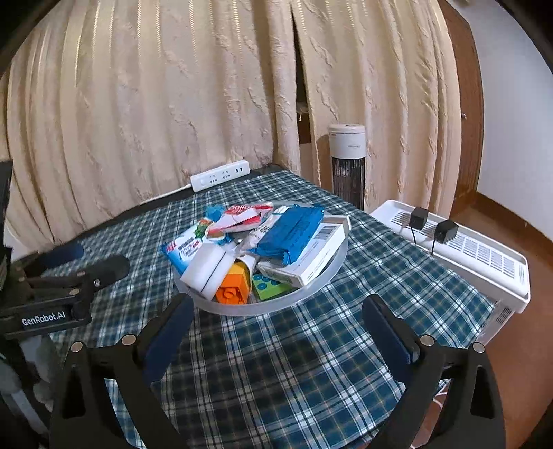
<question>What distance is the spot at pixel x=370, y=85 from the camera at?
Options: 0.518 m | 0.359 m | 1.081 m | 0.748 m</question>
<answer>0.518 m</answer>
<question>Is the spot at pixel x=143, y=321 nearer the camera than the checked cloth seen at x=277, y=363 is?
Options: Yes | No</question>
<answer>No</answer>
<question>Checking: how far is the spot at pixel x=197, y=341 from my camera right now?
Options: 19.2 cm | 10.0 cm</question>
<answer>19.2 cm</answer>
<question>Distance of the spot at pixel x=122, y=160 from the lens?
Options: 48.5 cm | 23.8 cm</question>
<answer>48.5 cm</answer>
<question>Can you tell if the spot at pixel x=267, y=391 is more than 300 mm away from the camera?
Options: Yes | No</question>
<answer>No</answer>
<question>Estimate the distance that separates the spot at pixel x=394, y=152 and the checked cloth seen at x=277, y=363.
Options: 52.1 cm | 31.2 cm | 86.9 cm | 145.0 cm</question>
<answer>86.9 cm</answer>
